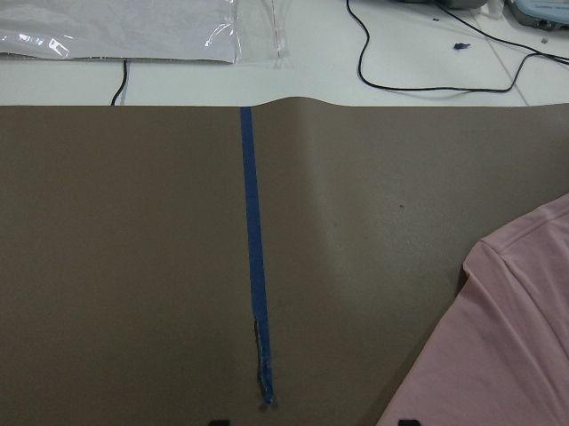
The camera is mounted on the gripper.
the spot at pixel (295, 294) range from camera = 28.5 centimeters
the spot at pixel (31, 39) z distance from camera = 55.5 centimeters
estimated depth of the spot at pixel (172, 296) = 27.6 centimeters
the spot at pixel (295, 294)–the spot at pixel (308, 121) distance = 16.7 centimeters
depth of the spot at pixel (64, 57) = 54.4 centimeters
